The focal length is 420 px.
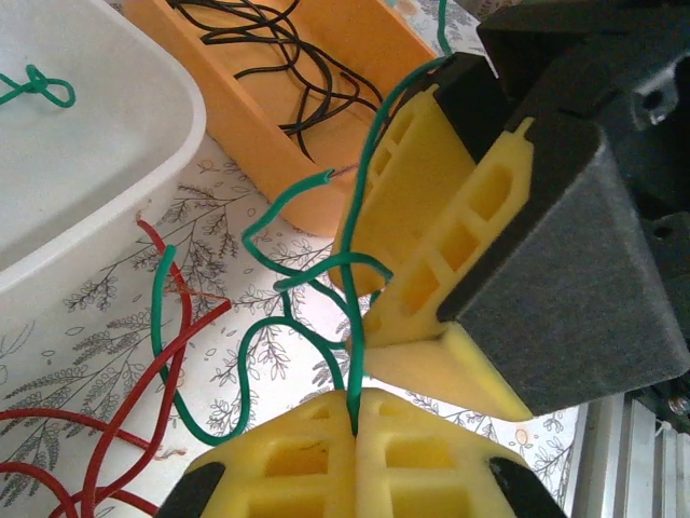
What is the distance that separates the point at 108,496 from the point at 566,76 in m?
0.202

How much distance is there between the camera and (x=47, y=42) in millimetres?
225

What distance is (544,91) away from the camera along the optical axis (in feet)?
0.253

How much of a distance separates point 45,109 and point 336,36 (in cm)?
21.6

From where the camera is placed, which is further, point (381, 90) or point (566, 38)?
point (381, 90)

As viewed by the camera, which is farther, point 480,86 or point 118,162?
point 118,162

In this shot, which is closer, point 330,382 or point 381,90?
point 330,382

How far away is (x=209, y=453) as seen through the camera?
6.7 centimetres

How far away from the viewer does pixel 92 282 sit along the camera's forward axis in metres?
0.199

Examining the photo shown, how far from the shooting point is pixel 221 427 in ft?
0.633

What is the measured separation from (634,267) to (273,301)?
0.188 metres

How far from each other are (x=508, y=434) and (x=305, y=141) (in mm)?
231

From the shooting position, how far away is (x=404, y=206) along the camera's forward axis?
126 millimetres

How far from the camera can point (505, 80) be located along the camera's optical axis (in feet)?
0.377

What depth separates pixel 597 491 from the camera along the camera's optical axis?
10.17 inches

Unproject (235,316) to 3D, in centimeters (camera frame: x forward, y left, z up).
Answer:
(22.0, 5.9, -3.0)

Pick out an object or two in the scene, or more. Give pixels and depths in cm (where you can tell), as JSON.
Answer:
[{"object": "orange bin", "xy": [270, 140], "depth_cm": 20.8}, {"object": "small green knotted cable", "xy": [38, 86]}]

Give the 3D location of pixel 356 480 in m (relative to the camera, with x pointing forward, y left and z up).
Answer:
(0.058, -0.001, -0.031)
